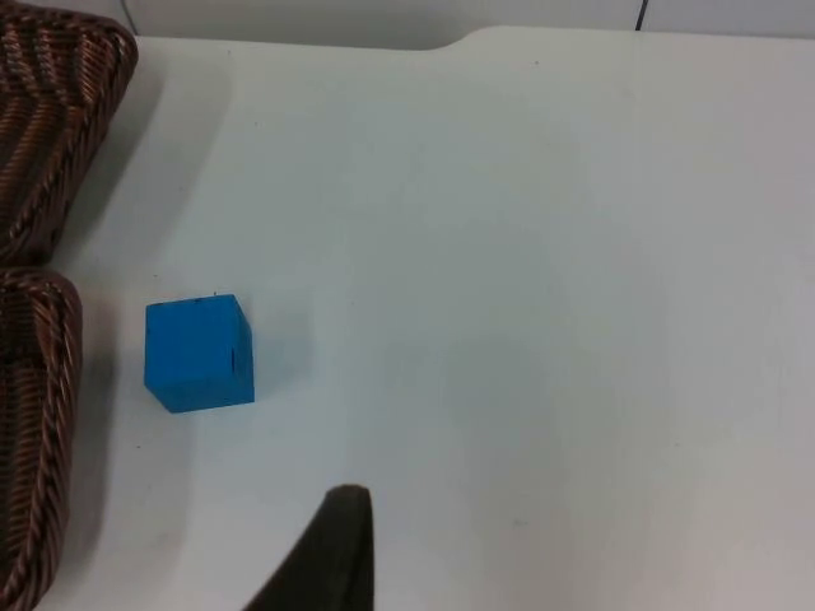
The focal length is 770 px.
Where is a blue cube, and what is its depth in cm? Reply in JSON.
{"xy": [199, 368], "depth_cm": 42.7}
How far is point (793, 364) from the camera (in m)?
0.467
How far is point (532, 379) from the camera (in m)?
0.470
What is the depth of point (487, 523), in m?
0.432
